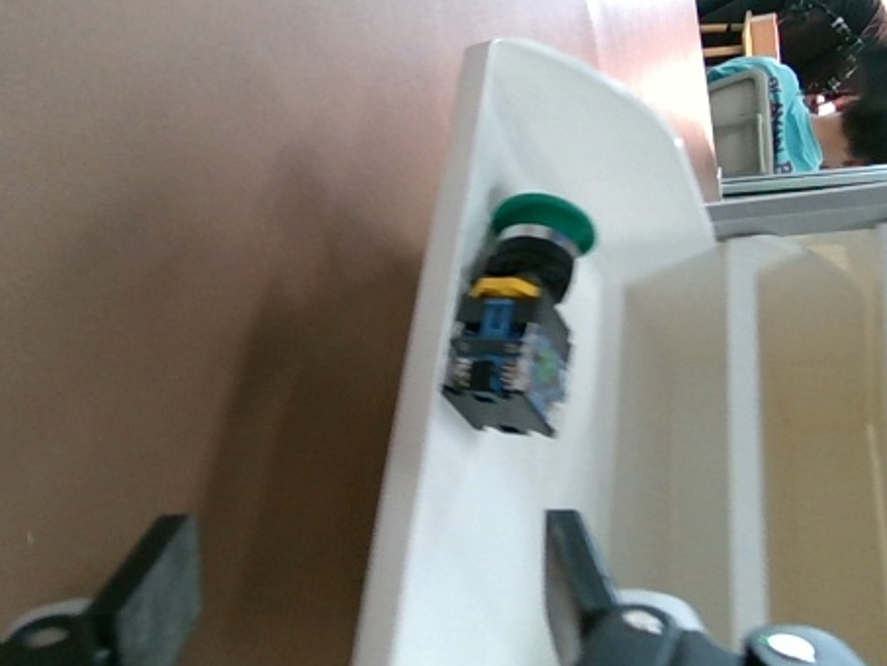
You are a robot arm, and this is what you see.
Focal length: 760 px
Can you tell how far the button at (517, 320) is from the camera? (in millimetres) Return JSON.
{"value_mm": 232}
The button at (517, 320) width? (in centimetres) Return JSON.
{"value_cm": 3.6}
